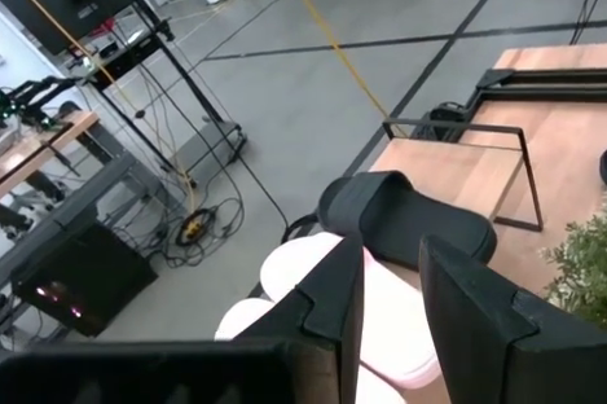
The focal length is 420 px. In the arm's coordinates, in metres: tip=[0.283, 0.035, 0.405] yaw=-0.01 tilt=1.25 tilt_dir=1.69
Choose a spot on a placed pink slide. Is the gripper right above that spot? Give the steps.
Placed pink slide: at (396, 341)
Spot straight below the gripper: below the image
Error right in the image ~ -0.066 m
Error up in the image ~ 0.111 m
Image right, in the arm's axes = (cos(yaw), sin(yaw)) = (cos(-0.01), sin(-0.01)) = (1.000, -0.010)
Image up, in the arm's axes = (-sin(yaw), cos(yaw)) = (0.010, 1.000)
Move = error right * image right + error up * image up = -0.066 * (1.000, -0.010) + 0.111 * (0.010, 1.000) = (-0.065, 0.112) m
New position = tip + move = (0.283, 0.035) + (-0.065, 0.112) = (0.218, 0.147) m
Length of the move = sqrt((-0.065)**2 + 0.112**2) = 0.129 m
Lined up (within 0.02 m)? 0.129 >= 0.02, so no
